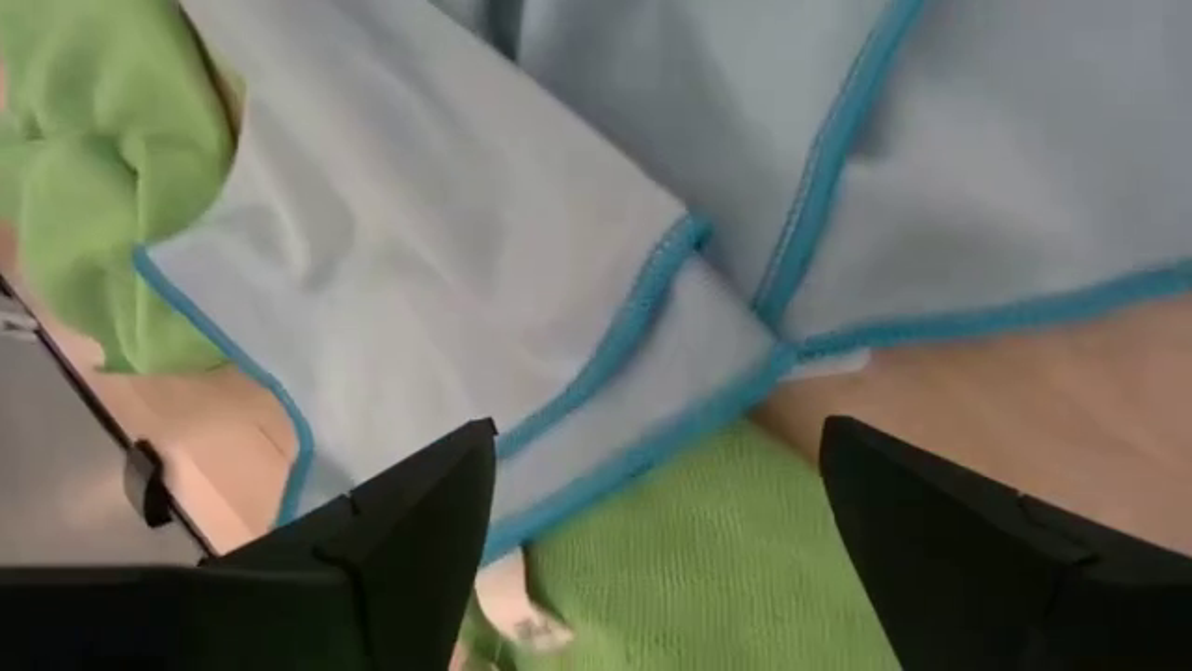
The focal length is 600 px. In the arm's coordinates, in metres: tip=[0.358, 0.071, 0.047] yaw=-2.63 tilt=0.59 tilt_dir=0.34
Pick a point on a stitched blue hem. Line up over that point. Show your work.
Stitched blue hem: at (805, 226)
Spot straight below the gripper: (738, 381)
Error right in the image ≈ 0.012 m
Error up in the image ≈ 0.036 m
Image right, in the arm's axes = (cos(yaw), sin(yaw)) = (cos(-2.63), sin(-2.63)) = (-0.872, -0.490)
Image up, in the arm's axes = (-sin(yaw), cos(yaw)) = (0.490, -0.872)
Move = error right × image right + error up × image up = 0.012 × (-0.872, -0.490) + 0.036 × (0.490, -0.872) = (0.007, -0.037) m
Goal = tip + move = (0.358, 0.071) + (0.007, -0.037) = (0.365, 0.034) m
Length of the move = √(0.007² + (-0.037)²) = 0.038 m
Lined up already (within 0.02 m)? 0.038 ≥ 0.02, so no
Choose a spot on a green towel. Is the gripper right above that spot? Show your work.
Green towel: at (114, 122)
Spot straight below the gripper: (738, 381)
Error right in the image ≈ -0.277 m
Error up in the image ≈ 0.069 m
Image right, in the arm's axes = (cos(yaw), sin(yaw)) = (cos(-2.63), sin(-2.63)) = (-0.872, -0.490)
Image up, in the arm's axes = (-sin(yaw), cos(yaw)) = (0.490, -0.872)
Move = error right × image right + error up × image up = -0.277 × (-0.872, -0.490) + 0.069 × (0.490, -0.872) = (0.275, 0.076) m
Goal = tip + move = (0.358, 0.071) + (0.275, 0.076) = (0.633, 0.147) m
Length of the move = √(0.275² + 0.076²) = 0.285 m
Lined up (within 0.02 m)? 0.285 ≥ 0.02, so no
